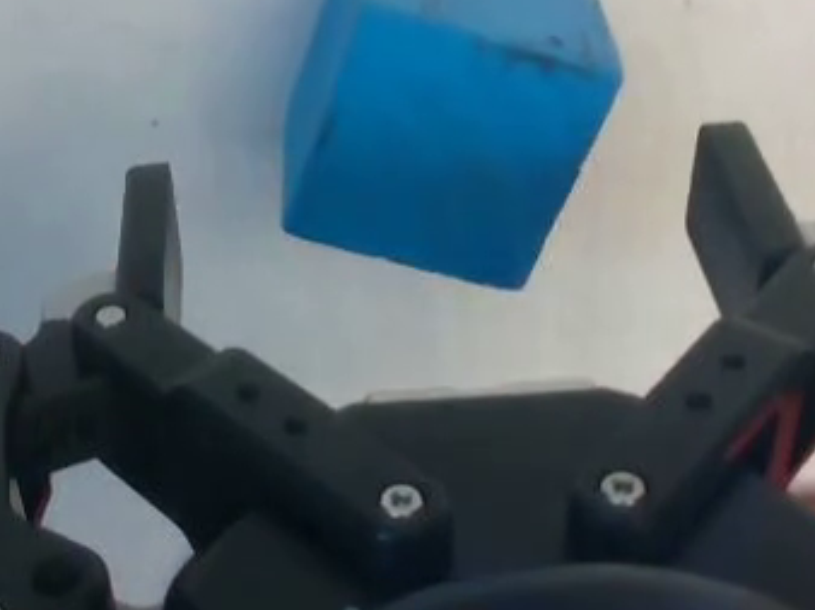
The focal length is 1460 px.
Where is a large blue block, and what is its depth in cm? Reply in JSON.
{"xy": [459, 75], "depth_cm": 26.3}
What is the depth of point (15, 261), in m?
0.347
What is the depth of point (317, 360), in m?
0.360
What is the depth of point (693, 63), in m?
0.312
